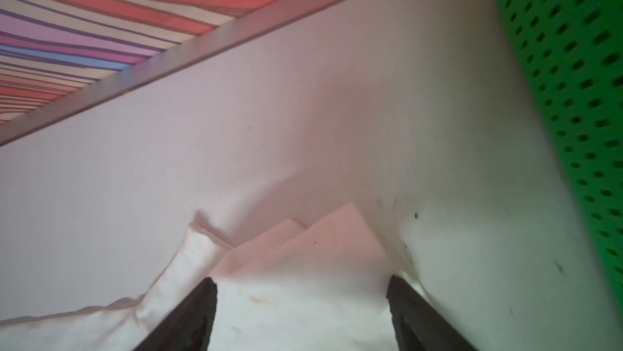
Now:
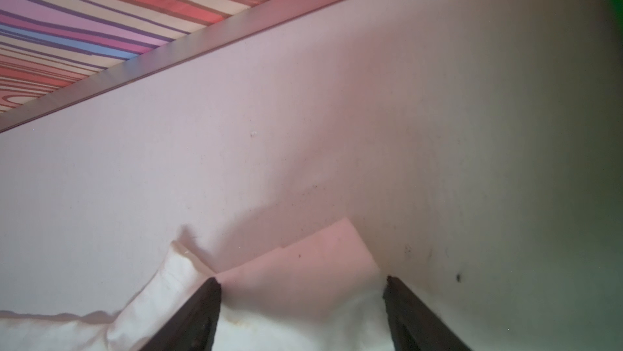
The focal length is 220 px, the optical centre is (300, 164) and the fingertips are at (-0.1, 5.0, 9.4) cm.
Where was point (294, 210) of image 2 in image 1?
[292, 184]
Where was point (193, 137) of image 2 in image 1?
[197, 134]
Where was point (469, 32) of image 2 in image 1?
[411, 36]
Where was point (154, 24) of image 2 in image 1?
[147, 37]
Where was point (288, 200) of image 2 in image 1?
[286, 178]
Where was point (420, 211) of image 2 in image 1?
[386, 172]
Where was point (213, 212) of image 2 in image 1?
[222, 197]
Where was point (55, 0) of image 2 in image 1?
[52, 20]
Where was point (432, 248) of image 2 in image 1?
[396, 197]
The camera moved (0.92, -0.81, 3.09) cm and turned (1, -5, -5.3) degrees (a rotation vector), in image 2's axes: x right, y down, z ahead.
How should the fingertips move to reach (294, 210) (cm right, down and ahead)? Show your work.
Same point in image 1: (292, 184)
Lens distortion: small
Corrected for the turn = (292, 184) rotated by (-1, 5, 5.3) degrees = (309, 188)
Shift in y = 188 - 210 = -22 px
Pixels from centre = 188 - 164 = 24 px
Depth = (focal length × move down - pixels from centre × move ahead) / shift = (220 × (-0.81) - 24 × 3.09) / (-22) = (-178.2 - 74.16) / (-22) = -252.36 / (-22) = 11.5 cm
Right of the camera ≈ -0.3 cm
Down from the camera ≈ 2.2 cm
From the fingertips = (right, down, depth) - fingertips = (-0.3, 2.2, 11.5) - (-0.1, 5.0, 9.4) = (-0.2, -2.8, 2.1) cm
Between the fingers? no
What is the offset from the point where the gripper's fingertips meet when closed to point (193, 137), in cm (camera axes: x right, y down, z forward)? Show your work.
Same point in image 1: (197, 134)
Lens distortion: small
Corrected for the turn = (197, 134) rotated by (-1, 5, 5.3) degrees = (223, 131)
Shift in x = 223 - 193 = 30 px
Pixels from centre = 223 - 300 = -77 px
Depth = (focal length × move right - pixels from centre × move ahead) / shift = (220 × 0.92 - (-77) × 3.09) / 30 = (202.4 - (-237.93)) / 30 = 440.33 / 30 = 14.7 cm
Right of the camera = (x - centre x) × depth / focal length = (193 - 300) × 14.7 / 220 = -7.1 cm
Down from the camera = (y - centre y) × depth / focal length = (137 - 164) × 14.7 / 220 = -1.8 cm
From the fingertips = (right, down, depth) - fingertips = (-7.1, -1.8, 14.7) - (-0.1, 5.0, 9.4) = (-7.0, -6.8, 5.3) cm
Between the fingers? no
